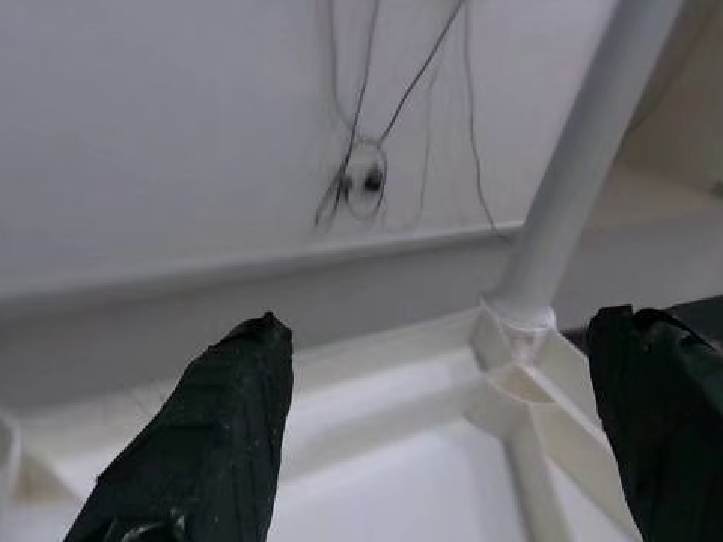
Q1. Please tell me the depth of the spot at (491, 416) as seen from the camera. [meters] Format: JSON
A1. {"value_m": 0.387}

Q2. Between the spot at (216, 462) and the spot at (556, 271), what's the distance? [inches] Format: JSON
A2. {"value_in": 16.7}

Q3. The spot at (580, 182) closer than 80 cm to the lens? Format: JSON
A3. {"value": true}

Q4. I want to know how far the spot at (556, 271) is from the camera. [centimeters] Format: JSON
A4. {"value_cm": 45.6}

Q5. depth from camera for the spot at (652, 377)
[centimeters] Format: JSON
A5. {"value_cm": 8.0}

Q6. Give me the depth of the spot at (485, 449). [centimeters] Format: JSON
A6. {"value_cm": 36.6}

